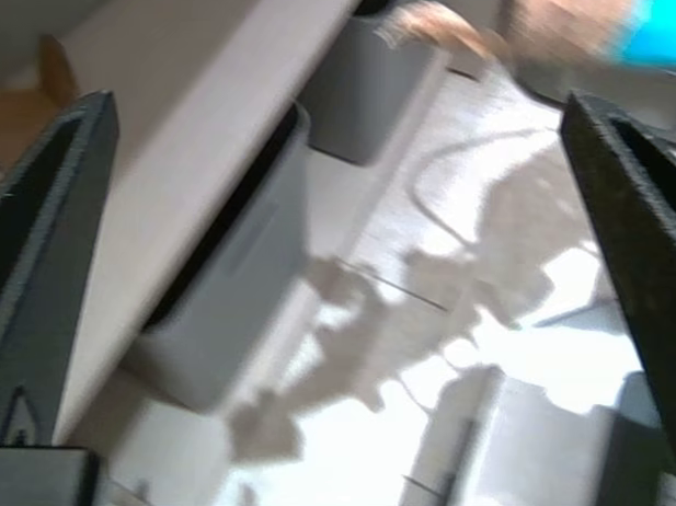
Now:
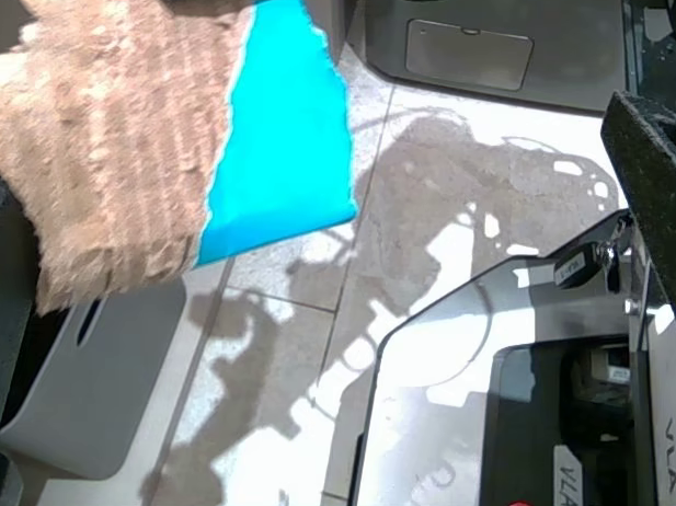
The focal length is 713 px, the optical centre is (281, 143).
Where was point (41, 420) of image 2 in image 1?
[180, 335]
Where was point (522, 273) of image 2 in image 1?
hidden
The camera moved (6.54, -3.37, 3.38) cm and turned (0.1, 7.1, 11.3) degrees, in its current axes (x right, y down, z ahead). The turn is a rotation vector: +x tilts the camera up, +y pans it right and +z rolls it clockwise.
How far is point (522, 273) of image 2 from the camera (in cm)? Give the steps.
In image 1: hidden, so can't triangulate
Estimated depth: about 63.4 cm
